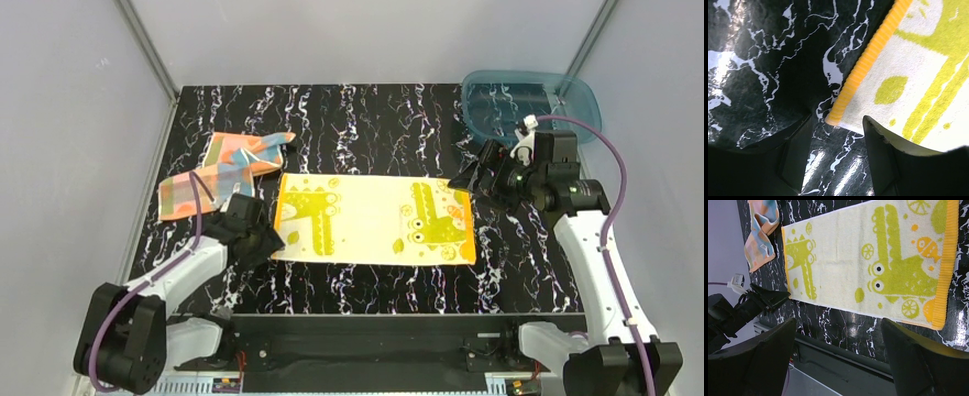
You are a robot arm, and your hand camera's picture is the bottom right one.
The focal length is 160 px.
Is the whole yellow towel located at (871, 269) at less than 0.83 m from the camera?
Yes
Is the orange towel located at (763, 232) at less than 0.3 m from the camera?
No
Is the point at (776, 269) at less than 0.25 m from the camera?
No
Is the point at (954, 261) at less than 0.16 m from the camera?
No
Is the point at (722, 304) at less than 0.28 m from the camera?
No
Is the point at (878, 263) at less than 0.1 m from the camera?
No
